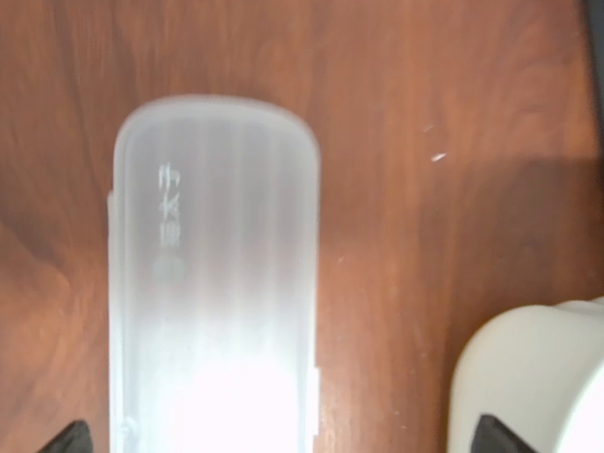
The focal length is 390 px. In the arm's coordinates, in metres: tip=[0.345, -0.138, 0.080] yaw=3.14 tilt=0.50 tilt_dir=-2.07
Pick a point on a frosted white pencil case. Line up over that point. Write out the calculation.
Frosted white pencil case: at (215, 274)
Where the gripper would land: (245, 336)
Offset right in the picture ≈ -0.012 m
Offset up in the picture ≈ 0.025 m
Picture right, in the arm's axes = (cos(yaw), sin(yaw)) = (cos(3.14), sin(3.14)) = (-1.000, 0.002)
Picture up, in the arm's axes = (-sin(yaw), cos(yaw)) = (-0.002, -1.000)
Move = offset right × picture right + offset up × picture up = -0.012 × (-1.000, 0.002) + 0.025 × (-0.002, -1.000) = (0.012, -0.025) m
Goal = tip + move = (0.345, -0.138) + (0.012, -0.025) = (0.357, -0.163) m
Distance to move = √(0.012² + (-0.025)²) = 0.028 m
Lined up before moving (within 0.02 m)? 0.028 ≥ 0.02, so no
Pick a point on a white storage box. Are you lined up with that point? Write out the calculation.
White storage box: at (519, 345)
Where the gripper would land: (245, 336)
Offset right in the picture ≈ 0.107 m
Offset up in the picture ≈ -0.003 m
Picture right, in the arm's axes = (cos(yaw), sin(yaw)) = (cos(3.14), sin(3.14)) = (-1.000, 0.002)
Picture up, in the arm's axes = (-sin(yaw), cos(yaw)) = (-0.002, -1.000)
Move = offset right × picture right + offset up × picture up = 0.107 × (-1.000, 0.002) + (-0.003) × (-0.002, -1.000) = (-0.107, 0.003) m
Goal = tip + move = (0.345, -0.138) + (-0.107, 0.003) = (0.238, -0.135) m
Distance to move = √((-0.107)² + 0.003²) = 0.107 m
Lined up (within 0.02 m)? 0.107 ≥ 0.02, so no
